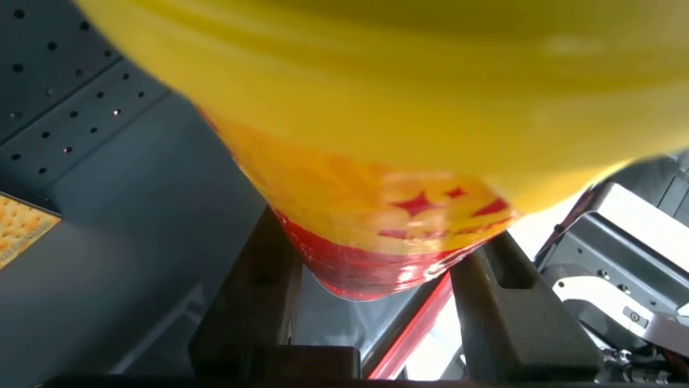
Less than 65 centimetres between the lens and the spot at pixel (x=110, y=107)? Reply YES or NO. YES.
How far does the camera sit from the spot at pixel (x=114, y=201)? 27.3 centimetres.
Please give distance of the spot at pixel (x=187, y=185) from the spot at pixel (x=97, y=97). 9.4 centimetres.
